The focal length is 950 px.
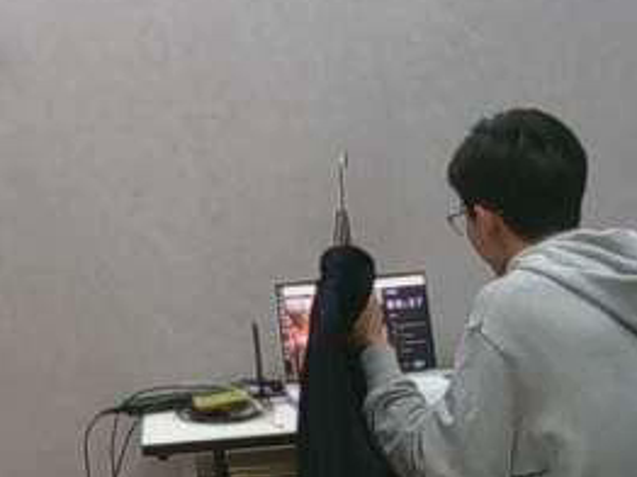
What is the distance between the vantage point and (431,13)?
94.37 inches

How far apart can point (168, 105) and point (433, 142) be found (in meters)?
0.638

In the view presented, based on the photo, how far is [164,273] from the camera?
2.306 metres

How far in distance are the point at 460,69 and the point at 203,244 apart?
73.6 centimetres

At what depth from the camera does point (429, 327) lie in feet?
7.269

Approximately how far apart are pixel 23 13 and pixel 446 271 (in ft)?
3.869

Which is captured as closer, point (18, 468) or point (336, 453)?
point (336, 453)

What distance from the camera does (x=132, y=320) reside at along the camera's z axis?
2.297 metres

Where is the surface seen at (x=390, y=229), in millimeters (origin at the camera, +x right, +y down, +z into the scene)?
(168, -14, 2394)

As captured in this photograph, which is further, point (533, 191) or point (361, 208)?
point (361, 208)

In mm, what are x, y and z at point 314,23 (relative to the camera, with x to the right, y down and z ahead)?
(-17, -496, 2352)

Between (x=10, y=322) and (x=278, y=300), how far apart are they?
660 millimetres

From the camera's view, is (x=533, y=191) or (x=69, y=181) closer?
(x=533, y=191)

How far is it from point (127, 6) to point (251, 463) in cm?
111.0

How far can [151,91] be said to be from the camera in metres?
2.293

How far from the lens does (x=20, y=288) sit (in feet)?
7.382

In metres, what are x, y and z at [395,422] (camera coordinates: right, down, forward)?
(0.115, 0.279, 1.451)

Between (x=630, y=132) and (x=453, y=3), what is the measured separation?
20.93 inches

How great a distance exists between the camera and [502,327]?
1.373m

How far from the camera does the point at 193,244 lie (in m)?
2.316

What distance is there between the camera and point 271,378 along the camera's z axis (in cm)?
234.7
